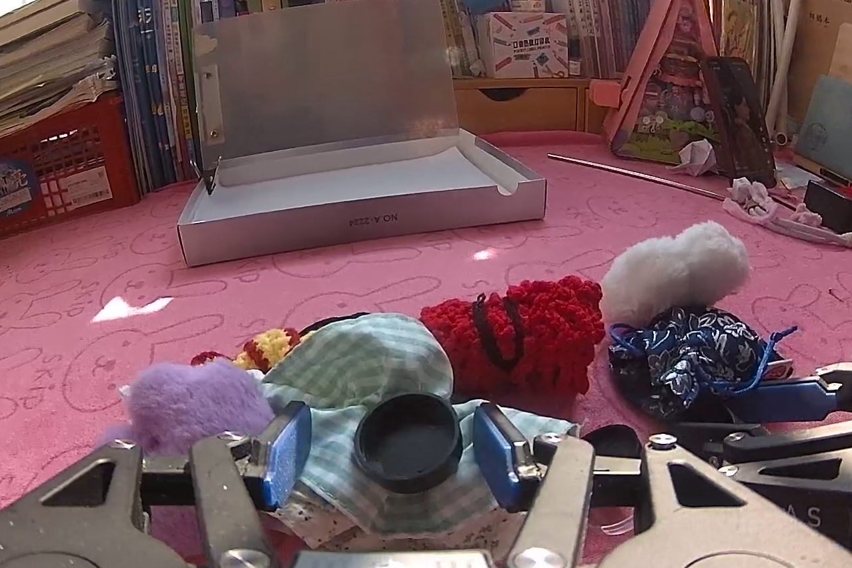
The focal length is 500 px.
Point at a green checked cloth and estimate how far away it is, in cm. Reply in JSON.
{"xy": [367, 359], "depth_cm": 17.5}
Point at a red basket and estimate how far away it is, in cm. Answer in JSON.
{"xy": [27, 185], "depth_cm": 50.5}
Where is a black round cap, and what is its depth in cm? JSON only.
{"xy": [407, 446], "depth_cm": 14.5}
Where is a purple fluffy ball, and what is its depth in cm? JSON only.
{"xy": [194, 406], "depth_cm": 15.8}
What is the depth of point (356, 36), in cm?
55.2
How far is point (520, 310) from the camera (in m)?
0.21
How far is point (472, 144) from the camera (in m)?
0.54
